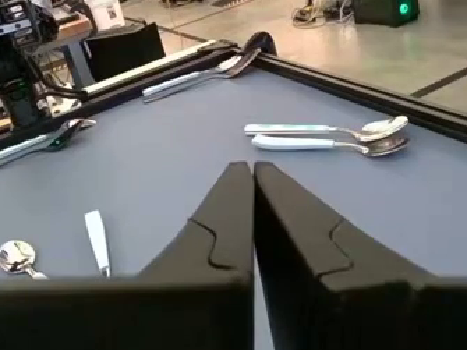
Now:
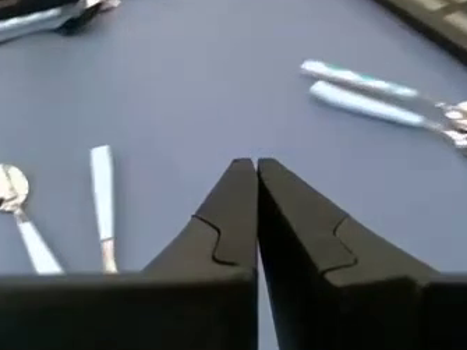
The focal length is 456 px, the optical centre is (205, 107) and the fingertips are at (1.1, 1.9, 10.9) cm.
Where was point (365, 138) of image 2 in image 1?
[296, 163]
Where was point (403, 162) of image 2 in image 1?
[325, 171]
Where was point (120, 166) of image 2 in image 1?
[111, 224]
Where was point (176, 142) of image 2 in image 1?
[153, 199]
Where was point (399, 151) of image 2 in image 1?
[324, 167]
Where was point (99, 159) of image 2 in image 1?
[92, 220]
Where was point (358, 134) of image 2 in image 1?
[291, 162]
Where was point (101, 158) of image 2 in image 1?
[93, 218]
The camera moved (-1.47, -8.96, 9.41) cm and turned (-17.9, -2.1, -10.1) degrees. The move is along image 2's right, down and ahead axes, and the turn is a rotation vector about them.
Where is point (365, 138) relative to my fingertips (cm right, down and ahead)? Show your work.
Same point in image 1: (296, 163)
Lens distortion: small
With the camera's turn undone = (296, 163) rotated by (17.9, 2.1, 10.1) degrees = (315, 37)
Disparity in y = 37 - 138 = -101 px
Pixels from centre = 37 - 107 = -70 px
Depth = (focal length * move down - pixels from centre * move ahead) / disparity = (456 * (-8.96) - (-70) * 9.41) / (-101) = (-4085.76 - (-658.7)) / (-101) = -3427.06 / (-101) = 33.9 cm
Right of the camera = (x - centre x) * depth / focal length = (365 - 205) * 33.9 / 456 = 11.9 cm
Down from the camera = (y - centre y) * depth / focal length = (138 - 107) * 33.9 / 456 = 2.3 cm
Offset = (right, down, depth) - fingertips = (11.9, 2.3, 33.9) - (1.1, 1.9, 10.9) = (10.8, 0.4, 23.0) cm
Would closing now pinch that exact spot? no
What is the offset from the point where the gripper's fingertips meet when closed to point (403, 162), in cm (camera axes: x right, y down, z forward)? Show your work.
Same point in image 1: (325, 171)
Lens distortion: small
With the camera's turn undone = (325, 171) rotated by (17.9, 2.1, 10.1) degrees = (342, 50)
Disparity in y = 50 - 162 = -112 px
Pixels from centre = 50 - 107 = -57 px
Depth = (focal length * move down - pixels from centre * move ahead) / disparity = (456 * (-8.96) - (-57) * 9.41) / (-112) = (-4085.76 - (-536.37)) / (-112) = -3549.39 / (-112) = 31.7 cm
Right of the camera = (x - centre x) * depth / focal length = (403 - 205) * 31.7 / 456 = 13.8 cm
Down from the camera = (y - centre y) * depth / focal length = (162 - 107) * 31.7 / 456 = 3.8 cm
Offset = (right, down, depth) - fingertips = (13.8, 3.8, 31.7) - (1.1, 1.9, 10.9) = (12.7, 1.9, 20.8) cm
Would closing now pinch that exact spot? no
